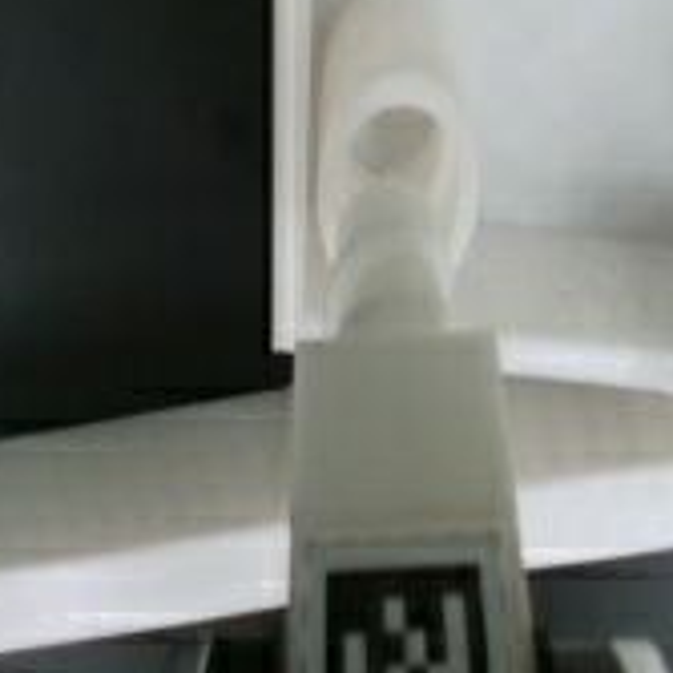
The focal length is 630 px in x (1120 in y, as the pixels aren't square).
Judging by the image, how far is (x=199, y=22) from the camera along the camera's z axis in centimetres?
14.8

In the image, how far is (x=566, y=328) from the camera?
0.146m

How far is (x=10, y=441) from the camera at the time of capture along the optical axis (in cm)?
19.9

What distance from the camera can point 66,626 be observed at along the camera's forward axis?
0.184m

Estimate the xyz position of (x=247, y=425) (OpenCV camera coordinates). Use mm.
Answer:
(-26, 15, 189)

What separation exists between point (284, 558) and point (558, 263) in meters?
0.085

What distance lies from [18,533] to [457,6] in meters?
0.143

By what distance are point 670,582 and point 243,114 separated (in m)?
0.177

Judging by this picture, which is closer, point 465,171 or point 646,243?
point 465,171

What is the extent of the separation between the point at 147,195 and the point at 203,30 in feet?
0.104

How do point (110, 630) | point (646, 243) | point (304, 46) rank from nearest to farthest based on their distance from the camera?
point (304, 46) < point (646, 243) < point (110, 630)

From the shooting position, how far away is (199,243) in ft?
0.563

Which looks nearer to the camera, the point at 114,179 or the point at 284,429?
the point at 114,179

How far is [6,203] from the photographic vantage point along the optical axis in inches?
6.62

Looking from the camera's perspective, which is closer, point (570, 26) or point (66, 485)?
point (570, 26)

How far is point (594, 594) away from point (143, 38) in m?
0.182

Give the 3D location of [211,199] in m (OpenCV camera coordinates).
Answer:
(-0.032, -0.020, 0.166)

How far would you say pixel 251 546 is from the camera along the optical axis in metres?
0.174

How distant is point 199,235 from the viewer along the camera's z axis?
0.560 feet

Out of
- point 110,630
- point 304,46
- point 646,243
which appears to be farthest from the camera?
point 110,630

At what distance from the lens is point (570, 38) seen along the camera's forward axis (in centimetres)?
14.3

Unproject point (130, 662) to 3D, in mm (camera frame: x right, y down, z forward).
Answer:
(-78, 70, 246)

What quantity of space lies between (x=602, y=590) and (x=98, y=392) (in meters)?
0.175
